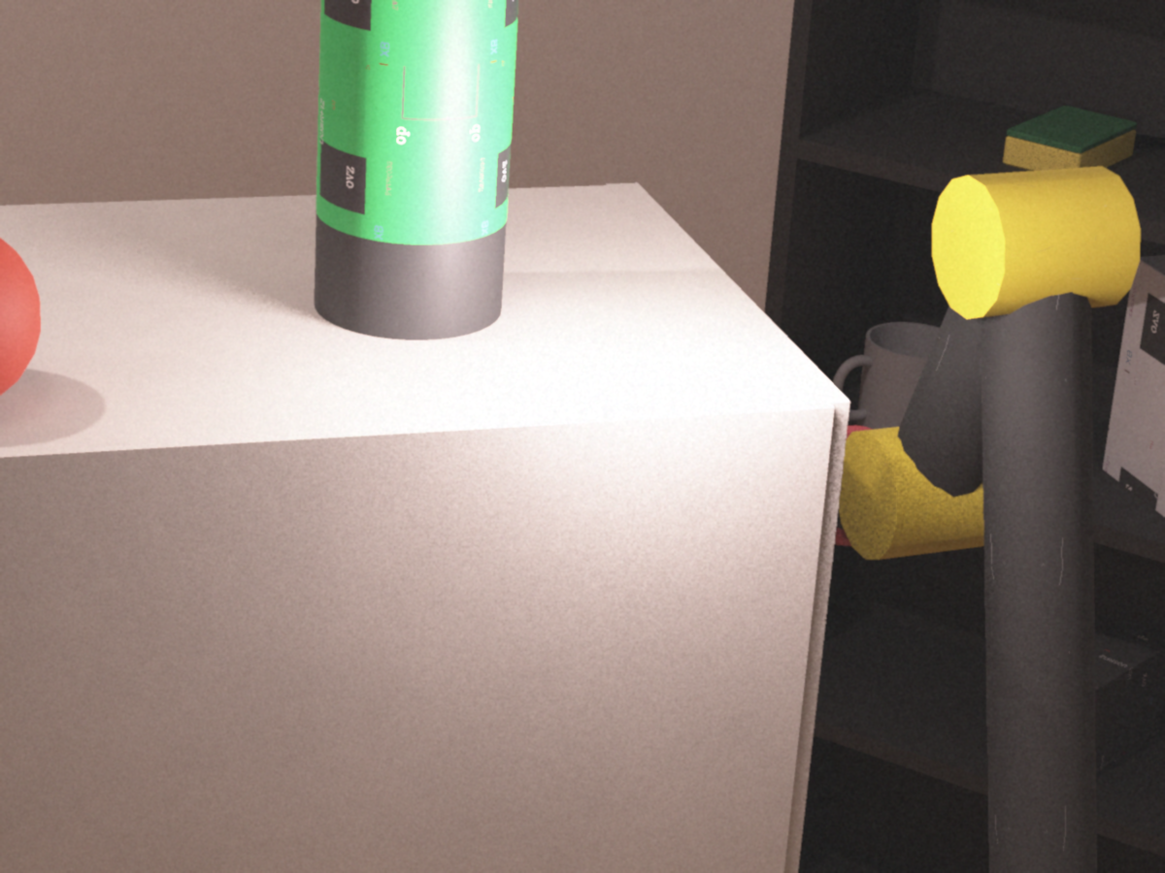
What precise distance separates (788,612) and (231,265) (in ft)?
0.906

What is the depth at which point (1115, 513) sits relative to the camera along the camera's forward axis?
2.397m

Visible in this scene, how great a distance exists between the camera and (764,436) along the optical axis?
1.007 meters

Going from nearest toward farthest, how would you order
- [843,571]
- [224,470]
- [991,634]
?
[224,470] < [991,634] < [843,571]

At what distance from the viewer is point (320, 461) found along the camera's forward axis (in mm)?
958

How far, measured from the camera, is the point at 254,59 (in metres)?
3.835

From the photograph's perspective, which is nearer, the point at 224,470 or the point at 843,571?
the point at 224,470

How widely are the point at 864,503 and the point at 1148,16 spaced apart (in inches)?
53.66

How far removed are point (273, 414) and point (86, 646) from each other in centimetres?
10.7

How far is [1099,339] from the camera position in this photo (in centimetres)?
257.9

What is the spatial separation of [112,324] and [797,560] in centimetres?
28.3

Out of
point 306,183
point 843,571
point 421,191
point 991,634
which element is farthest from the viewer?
point 306,183

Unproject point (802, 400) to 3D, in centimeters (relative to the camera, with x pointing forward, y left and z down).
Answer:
(101.5, -8.4, -1.4)

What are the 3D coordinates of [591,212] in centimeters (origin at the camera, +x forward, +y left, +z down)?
(120.5, -0.4, -10.1)

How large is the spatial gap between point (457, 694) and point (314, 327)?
0.158 metres

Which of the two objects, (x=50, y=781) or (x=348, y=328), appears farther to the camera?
(x=348, y=328)

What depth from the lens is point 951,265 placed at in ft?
3.682

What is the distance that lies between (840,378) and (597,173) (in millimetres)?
1597

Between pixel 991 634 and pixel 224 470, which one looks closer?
pixel 224 470

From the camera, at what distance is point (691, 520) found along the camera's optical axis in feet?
3.322

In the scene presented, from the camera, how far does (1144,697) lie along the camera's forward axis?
2.567 metres

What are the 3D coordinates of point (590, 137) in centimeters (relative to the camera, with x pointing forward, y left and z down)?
(400.2, -1.2, -45.0)

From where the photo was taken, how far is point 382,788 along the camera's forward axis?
1.021 m
